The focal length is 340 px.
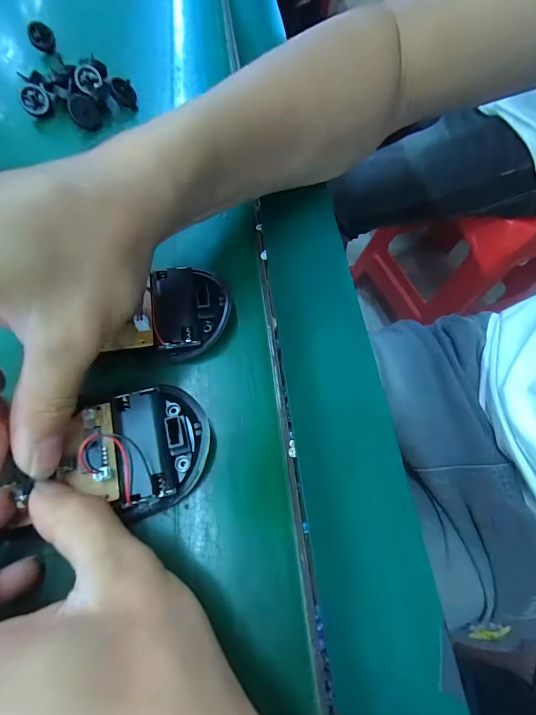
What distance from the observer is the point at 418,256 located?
1.191 metres

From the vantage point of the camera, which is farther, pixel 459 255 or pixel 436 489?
pixel 459 255

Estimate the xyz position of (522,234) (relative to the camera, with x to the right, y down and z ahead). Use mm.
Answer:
(508, -245, 671)

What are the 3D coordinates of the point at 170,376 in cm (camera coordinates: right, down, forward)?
(-5.1, 1.0, 17.6)

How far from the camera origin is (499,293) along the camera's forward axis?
0.993m

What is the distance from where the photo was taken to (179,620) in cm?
10.4

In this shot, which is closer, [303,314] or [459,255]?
[303,314]

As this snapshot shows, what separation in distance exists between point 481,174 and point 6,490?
73.5 centimetres

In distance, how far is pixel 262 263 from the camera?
21.7 centimetres

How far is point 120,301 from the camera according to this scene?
127 millimetres

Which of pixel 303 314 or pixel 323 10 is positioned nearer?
pixel 303 314

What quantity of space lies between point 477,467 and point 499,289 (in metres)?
0.865

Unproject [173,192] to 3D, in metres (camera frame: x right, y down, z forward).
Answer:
(-0.037, -0.066, 0.133)

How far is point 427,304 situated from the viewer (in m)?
0.897

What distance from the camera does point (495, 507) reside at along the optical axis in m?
0.322

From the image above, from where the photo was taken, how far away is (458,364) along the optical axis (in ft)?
1.274

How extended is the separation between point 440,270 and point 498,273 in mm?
517

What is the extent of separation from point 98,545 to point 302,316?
6.45 inches

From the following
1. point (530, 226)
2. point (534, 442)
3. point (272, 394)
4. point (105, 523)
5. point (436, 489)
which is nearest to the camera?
point (105, 523)

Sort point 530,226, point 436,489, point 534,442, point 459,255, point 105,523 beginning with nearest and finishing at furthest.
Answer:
point 105,523
point 534,442
point 436,489
point 530,226
point 459,255

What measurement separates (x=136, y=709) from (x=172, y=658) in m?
0.012

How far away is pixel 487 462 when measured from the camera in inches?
13.00

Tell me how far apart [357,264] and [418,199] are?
1.621ft
